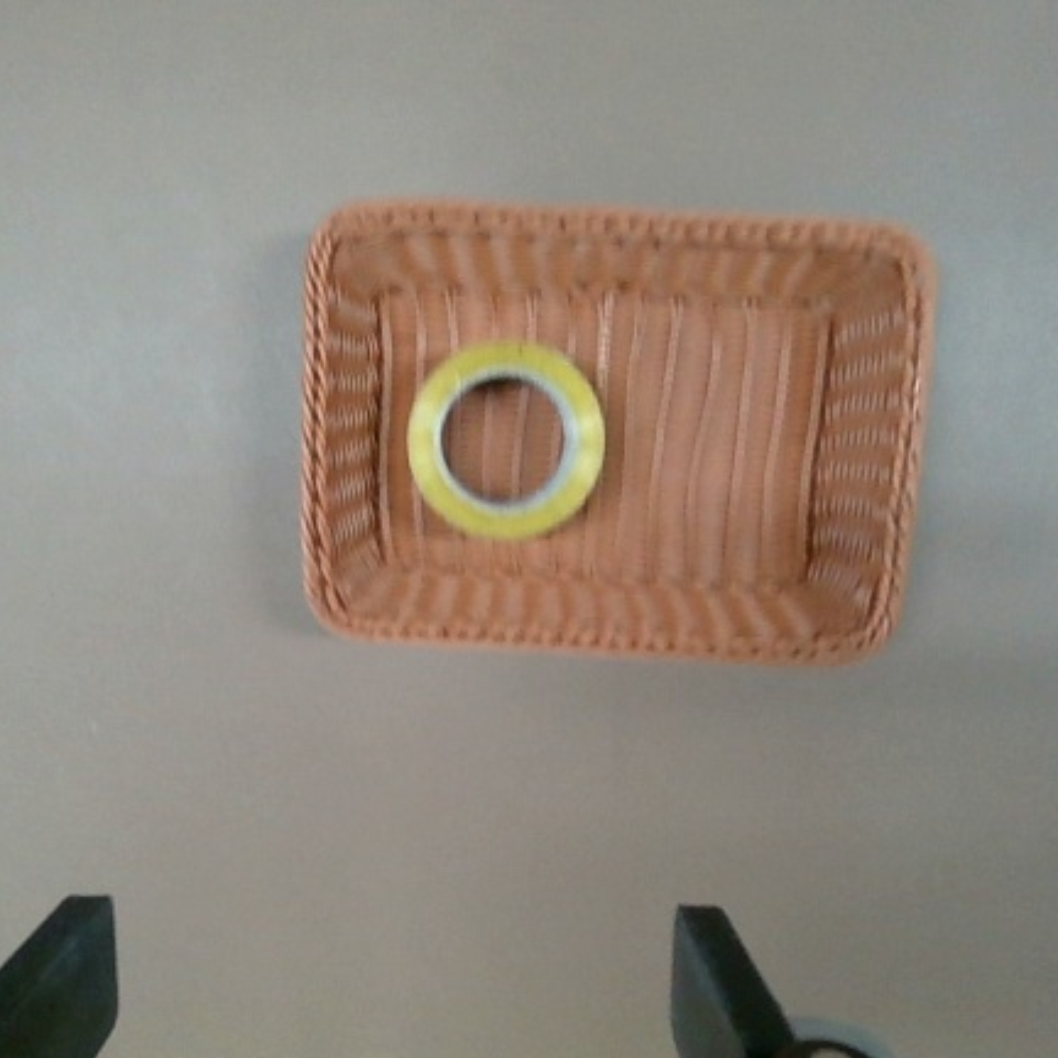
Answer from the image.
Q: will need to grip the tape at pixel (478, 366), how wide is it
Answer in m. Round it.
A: 0.12 m, roughly.
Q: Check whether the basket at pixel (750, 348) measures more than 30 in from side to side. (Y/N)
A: N
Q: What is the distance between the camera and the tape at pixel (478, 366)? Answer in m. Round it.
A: 0.56 m or so.
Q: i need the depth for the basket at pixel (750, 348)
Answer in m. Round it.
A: I'd estimate 0.58 m.
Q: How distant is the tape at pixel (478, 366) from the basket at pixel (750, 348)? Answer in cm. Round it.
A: About 17 cm, straight-line.
